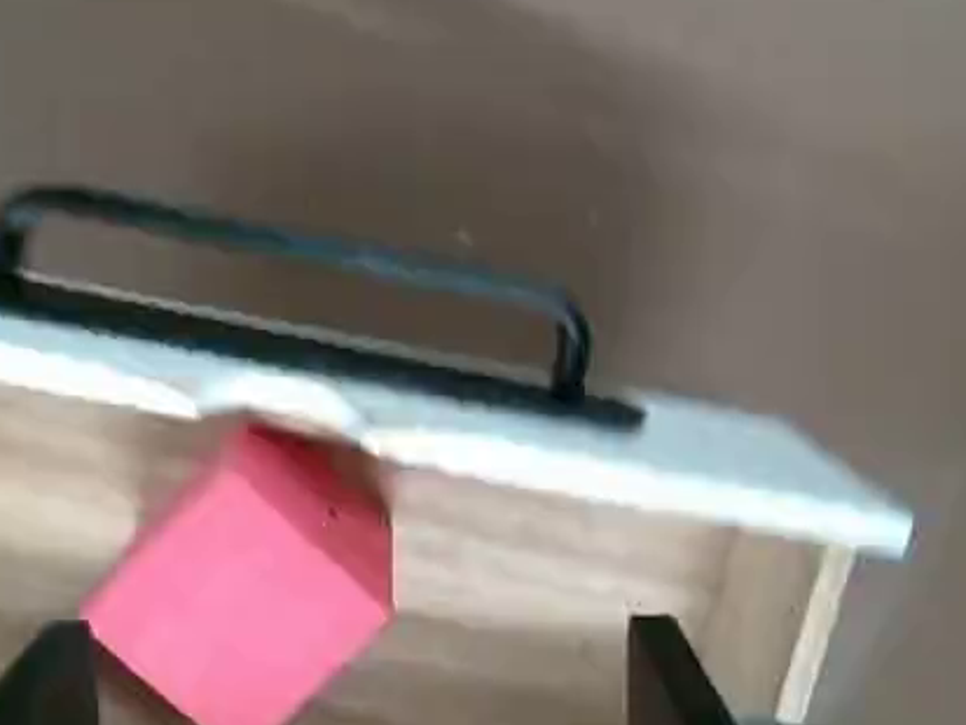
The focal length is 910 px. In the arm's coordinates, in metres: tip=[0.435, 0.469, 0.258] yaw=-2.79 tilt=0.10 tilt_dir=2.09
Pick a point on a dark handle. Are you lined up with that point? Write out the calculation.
Dark handle: pixel (24, 209)
Going straight down, the gripper lands at: (392, 306)
Error right in the picture ≈ -0.095 m
Error up in the picture ≈ 0.059 m
Picture right, in the arm's axes = (cos(yaw), sin(yaw)) = (cos(-2.79), sin(-2.79)) = (-0.939, -0.344)
Picture up, in the arm's axes = (-sin(yaw), cos(yaw)) = (0.344, -0.939)
Move = error right × picture right + error up × picture up = -0.095 × (-0.939, -0.344) + 0.059 × (0.344, -0.939) = (0.110, -0.023) m
New position = tip + move = (0.435, 0.469) + (0.110, -0.023) = (0.545, 0.446) m
Length of the move = √(0.110² + (-0.023)²) = 0.112 m
Lined up (within 0.02 m)? 0.112 ≥ 0.02, so no
